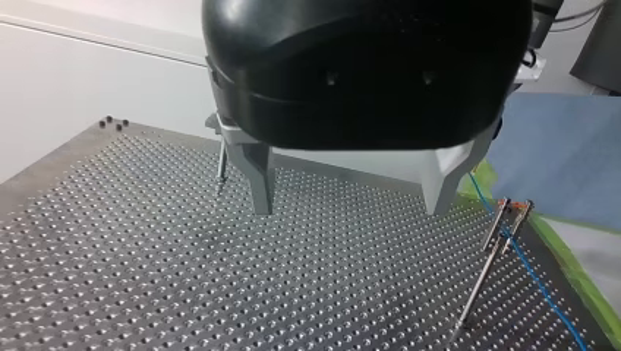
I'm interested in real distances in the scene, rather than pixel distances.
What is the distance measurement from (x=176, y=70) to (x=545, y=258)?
102.4cm

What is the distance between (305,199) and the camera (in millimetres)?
719

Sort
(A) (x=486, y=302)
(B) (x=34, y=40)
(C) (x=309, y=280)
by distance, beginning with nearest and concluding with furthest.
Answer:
(C) (x=309, y=280) → (A) (x=486, y=302) → (B) (x=34, y=40)

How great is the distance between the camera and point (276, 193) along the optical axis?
718mm

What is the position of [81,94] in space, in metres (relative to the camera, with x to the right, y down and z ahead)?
(-0.677, -0.275, 1.292)

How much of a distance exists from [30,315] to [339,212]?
0.429 meters

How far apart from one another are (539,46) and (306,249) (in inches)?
15.04

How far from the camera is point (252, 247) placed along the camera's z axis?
0.571 m

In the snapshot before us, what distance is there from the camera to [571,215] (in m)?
1.017

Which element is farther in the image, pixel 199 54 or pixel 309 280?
pixel 199 54

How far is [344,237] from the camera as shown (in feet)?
2.105

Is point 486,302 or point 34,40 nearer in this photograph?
point 486,302

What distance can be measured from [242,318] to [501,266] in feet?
1.339

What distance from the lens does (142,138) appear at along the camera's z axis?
0.795 m

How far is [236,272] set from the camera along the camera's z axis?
1.717 ft

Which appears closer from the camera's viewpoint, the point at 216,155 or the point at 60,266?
the point at 60,266

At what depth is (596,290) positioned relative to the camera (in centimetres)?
66.2

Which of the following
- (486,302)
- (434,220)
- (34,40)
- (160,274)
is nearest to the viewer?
(160,274)

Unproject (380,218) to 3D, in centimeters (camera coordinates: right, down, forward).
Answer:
(10.4, 4.7, 71.6)

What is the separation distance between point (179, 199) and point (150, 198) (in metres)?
0.039

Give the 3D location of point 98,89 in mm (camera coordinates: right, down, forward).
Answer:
(-622, -286, 1283)

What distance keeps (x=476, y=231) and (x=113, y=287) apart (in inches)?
22.18

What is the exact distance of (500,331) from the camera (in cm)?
52.8
